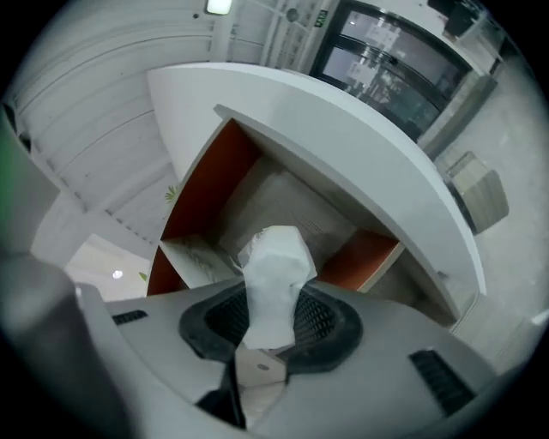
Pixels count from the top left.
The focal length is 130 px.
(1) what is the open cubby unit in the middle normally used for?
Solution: it's normally used for storing or displaying things.
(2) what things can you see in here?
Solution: there's a whitish object in front of the gripper, a white shelf unit with reddish-brown panels, a dark-framed glass door or window, a green sign and a ceiling light.
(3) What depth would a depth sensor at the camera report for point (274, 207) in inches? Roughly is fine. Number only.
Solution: 11
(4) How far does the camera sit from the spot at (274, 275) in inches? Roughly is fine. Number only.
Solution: 4
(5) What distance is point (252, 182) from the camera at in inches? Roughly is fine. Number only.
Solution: 11
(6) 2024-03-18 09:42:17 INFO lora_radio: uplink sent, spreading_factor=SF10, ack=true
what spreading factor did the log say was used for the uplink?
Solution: SF10
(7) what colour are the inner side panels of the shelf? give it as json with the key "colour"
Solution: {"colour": "reddish brown"}
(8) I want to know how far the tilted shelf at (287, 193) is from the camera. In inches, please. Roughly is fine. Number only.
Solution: 10
